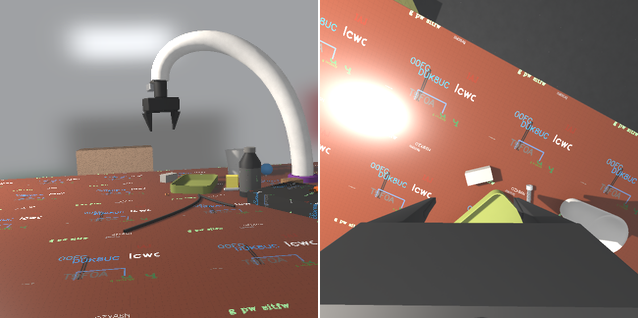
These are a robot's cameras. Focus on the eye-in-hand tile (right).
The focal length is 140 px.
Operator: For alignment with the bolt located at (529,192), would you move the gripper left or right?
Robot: I'm going with right.
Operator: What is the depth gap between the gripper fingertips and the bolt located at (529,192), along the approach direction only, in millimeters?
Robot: 169 millimeters ahead.
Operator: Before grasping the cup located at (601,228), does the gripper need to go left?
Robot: no
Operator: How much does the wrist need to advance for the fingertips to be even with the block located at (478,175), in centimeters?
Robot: Close to 15.2 centimeters.
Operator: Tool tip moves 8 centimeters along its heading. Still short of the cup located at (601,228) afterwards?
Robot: yes
